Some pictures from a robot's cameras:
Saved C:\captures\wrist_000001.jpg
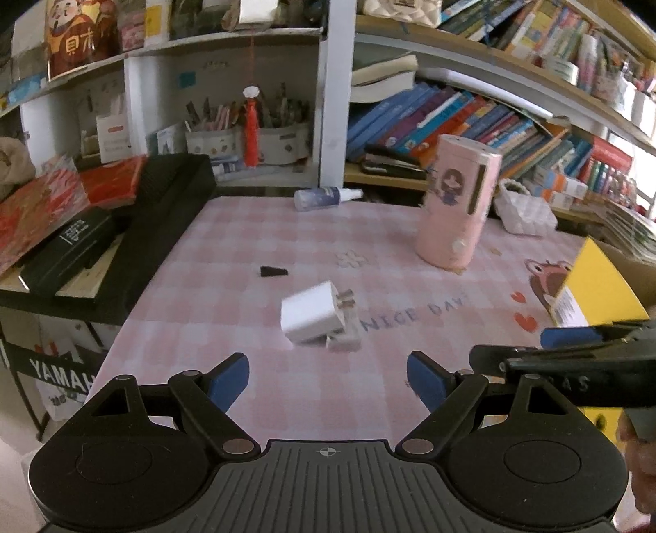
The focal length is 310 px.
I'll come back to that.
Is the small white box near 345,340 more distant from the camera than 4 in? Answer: yep
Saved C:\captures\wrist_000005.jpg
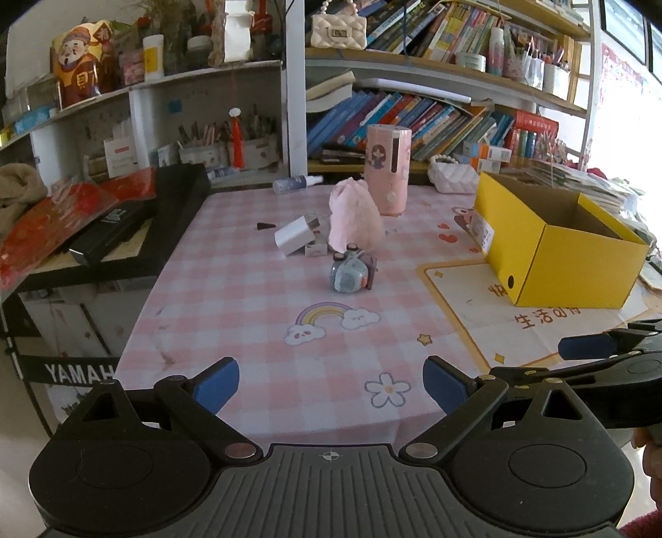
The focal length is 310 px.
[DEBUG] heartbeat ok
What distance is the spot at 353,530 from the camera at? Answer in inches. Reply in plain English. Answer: About 1.5 in from the camera.
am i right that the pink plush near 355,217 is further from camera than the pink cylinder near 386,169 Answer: nope
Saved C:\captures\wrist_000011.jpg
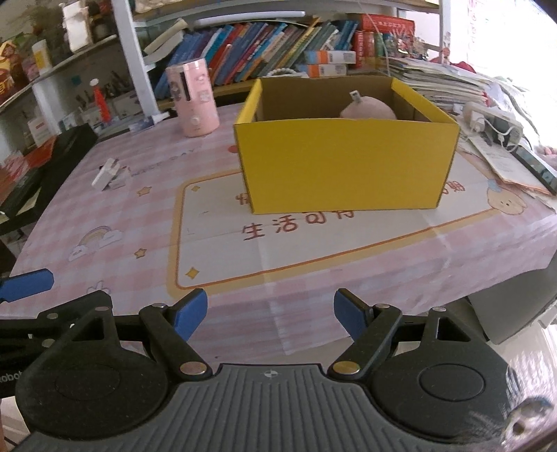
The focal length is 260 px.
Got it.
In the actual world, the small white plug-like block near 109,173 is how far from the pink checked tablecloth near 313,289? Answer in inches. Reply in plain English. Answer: 15.8 in or so.
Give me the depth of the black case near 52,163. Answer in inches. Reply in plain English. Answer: The depth is 20.0 in.
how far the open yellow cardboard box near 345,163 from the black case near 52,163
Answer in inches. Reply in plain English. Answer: approx 28.5 in
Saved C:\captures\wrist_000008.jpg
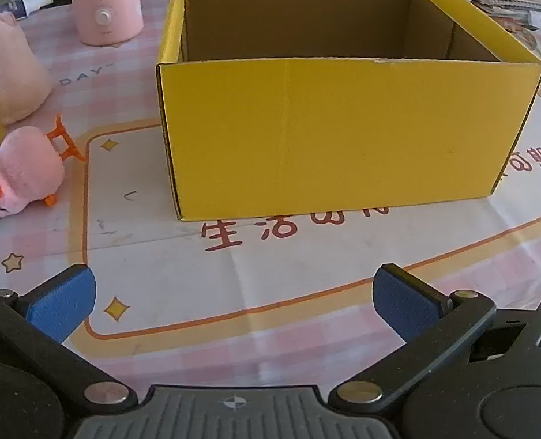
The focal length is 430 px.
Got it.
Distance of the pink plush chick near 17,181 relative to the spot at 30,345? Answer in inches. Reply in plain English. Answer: Estimated: 9.2 in.
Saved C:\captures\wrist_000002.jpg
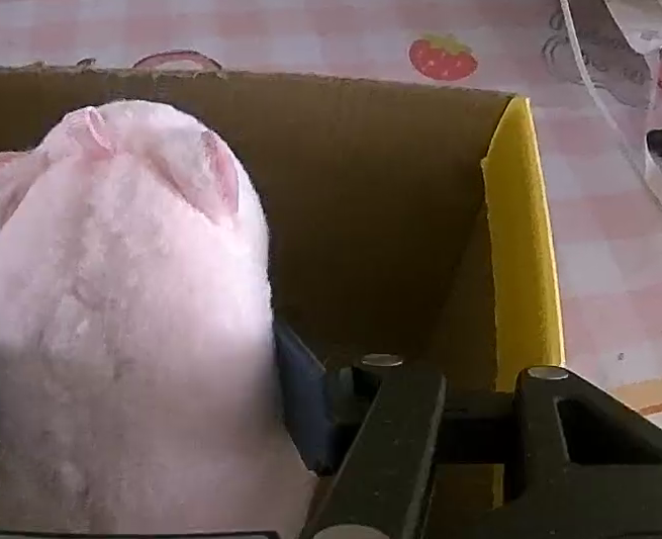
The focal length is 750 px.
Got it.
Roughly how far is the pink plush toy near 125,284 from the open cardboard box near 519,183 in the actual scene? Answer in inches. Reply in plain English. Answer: I'd say 4.2 in.
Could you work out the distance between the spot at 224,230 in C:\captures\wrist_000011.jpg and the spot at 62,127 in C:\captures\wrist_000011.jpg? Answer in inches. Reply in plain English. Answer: I'd say 34.4 in.
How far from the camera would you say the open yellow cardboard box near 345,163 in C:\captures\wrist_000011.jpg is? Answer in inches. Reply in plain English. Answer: Roughly 10.1 in.
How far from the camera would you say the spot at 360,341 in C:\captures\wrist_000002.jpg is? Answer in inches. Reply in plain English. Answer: The depth is 10.7 in.
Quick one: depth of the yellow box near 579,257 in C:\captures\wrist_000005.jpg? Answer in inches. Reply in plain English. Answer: Its depth is about 11.8 in.
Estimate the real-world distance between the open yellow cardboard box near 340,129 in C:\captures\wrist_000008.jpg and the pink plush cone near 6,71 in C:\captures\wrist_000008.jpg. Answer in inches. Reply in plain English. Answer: Straight line: 11.5 in.
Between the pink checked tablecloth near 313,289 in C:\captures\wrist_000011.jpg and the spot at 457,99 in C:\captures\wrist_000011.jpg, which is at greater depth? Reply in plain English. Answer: The spot at 457,99 in C:\captures\wrist_000011.jpg is further.
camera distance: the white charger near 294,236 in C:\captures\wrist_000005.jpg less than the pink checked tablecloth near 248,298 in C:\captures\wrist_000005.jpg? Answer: nope
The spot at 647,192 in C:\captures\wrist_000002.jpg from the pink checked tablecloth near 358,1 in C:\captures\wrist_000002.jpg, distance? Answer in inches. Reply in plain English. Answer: They're about 7.8 in apart.
